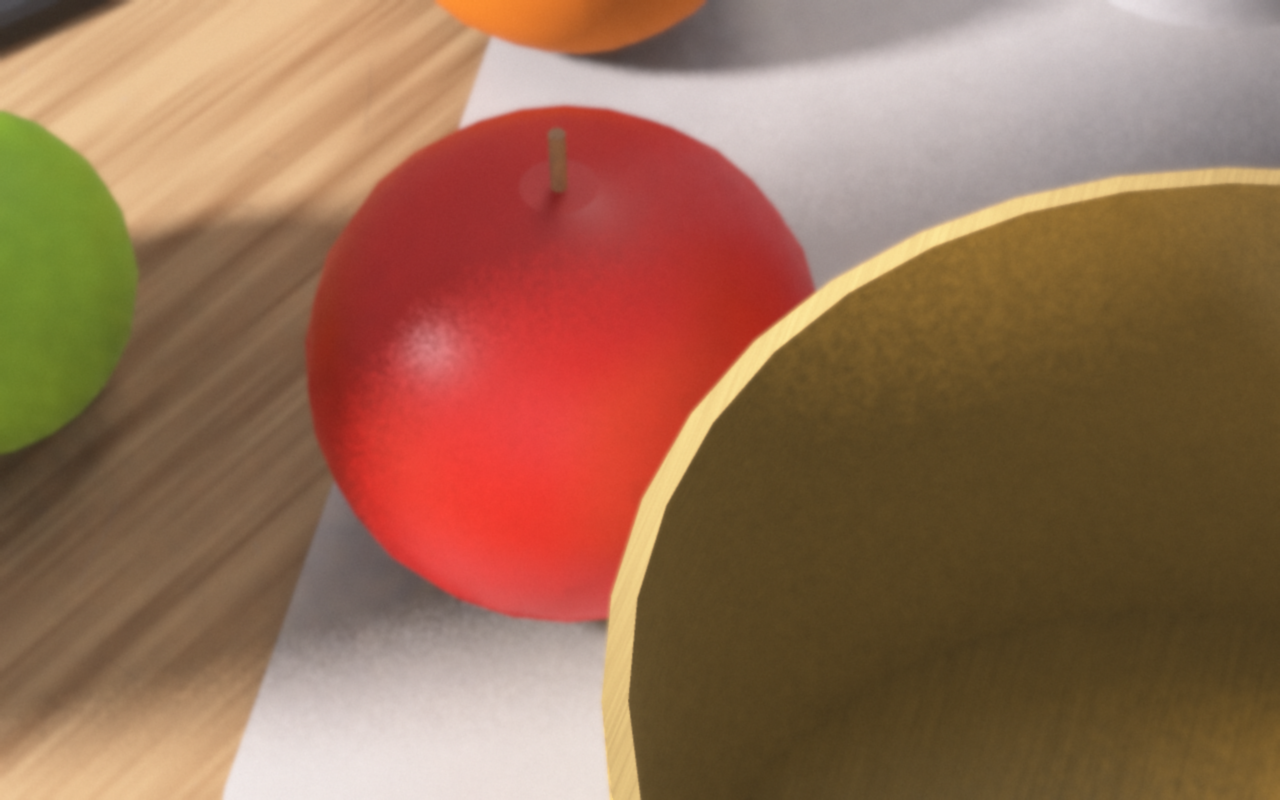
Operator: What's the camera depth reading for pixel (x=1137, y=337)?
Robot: 13.6 in.
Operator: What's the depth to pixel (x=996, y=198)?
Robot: 18.2 in.
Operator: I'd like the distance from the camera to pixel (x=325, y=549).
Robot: 16.0 in.
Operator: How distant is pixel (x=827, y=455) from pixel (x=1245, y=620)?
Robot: 3.8 in.
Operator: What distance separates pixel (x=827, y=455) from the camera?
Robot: 13.0 in.
